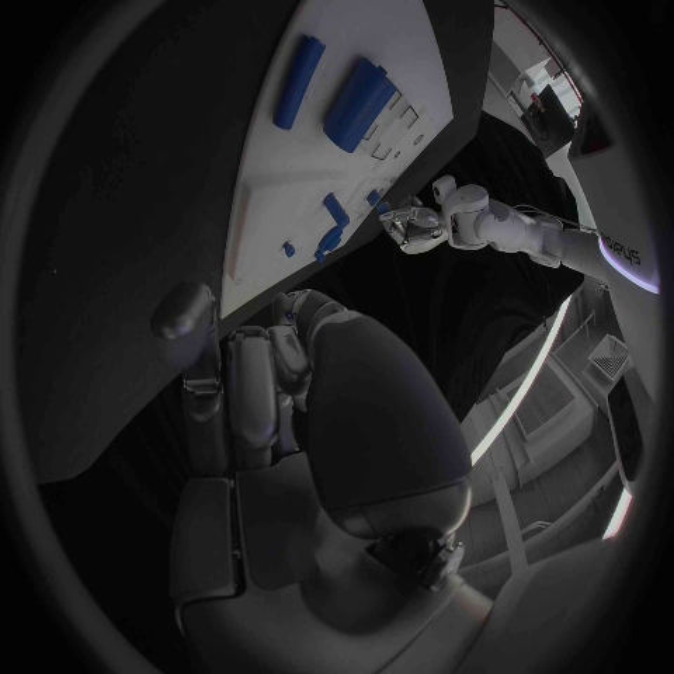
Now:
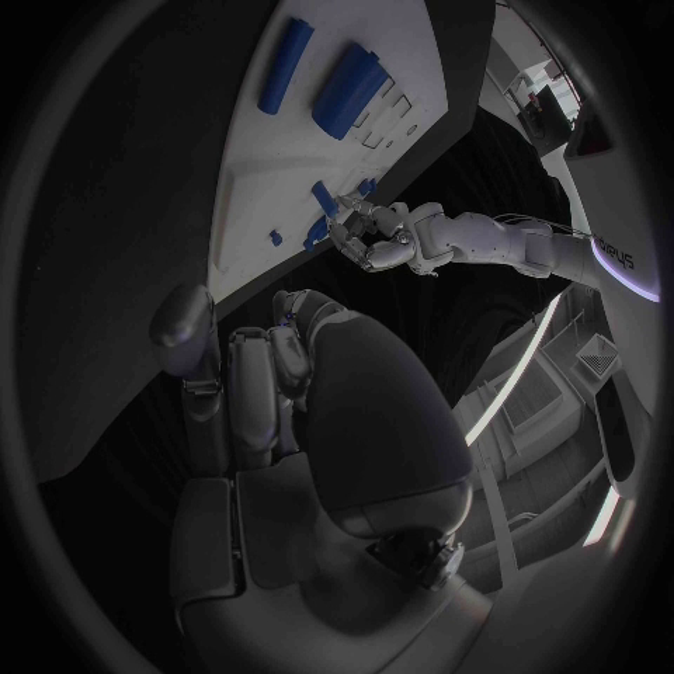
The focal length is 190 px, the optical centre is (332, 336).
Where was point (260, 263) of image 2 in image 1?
[273, 274]
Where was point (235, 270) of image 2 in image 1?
[248, 281]
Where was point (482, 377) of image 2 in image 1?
[494, 384]
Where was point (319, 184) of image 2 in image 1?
[330, 196]
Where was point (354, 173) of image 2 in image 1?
[363, 184]
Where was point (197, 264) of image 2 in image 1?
[212, 275]
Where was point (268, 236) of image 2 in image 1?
[282, 248]
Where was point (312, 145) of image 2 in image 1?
[323, 158]
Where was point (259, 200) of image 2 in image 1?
[273, 212]
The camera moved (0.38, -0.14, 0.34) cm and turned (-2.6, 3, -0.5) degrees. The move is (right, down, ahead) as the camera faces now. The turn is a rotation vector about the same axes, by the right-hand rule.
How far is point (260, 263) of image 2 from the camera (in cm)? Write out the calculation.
In image 1: (273, 274)
Lens distortion: too large to triangulate
Depth ~ 29.0 cm
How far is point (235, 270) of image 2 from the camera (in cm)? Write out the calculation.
In image 1: (248, 281)
Lens distortion: too large to triangulate
Depth ~ 23.9 cm
